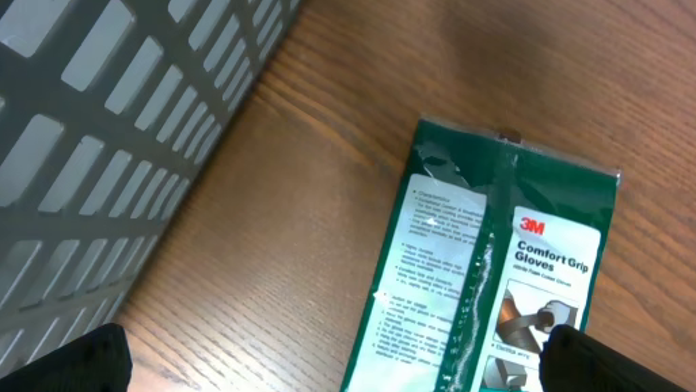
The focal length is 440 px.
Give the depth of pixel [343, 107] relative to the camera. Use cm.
roughly 30.7 cm
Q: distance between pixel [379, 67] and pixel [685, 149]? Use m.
roughly 0.219 m
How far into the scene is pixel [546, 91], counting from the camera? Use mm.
roughly 311 mm
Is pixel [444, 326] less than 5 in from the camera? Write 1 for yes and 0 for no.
0
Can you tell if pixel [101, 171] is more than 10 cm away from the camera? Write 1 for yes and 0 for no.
1
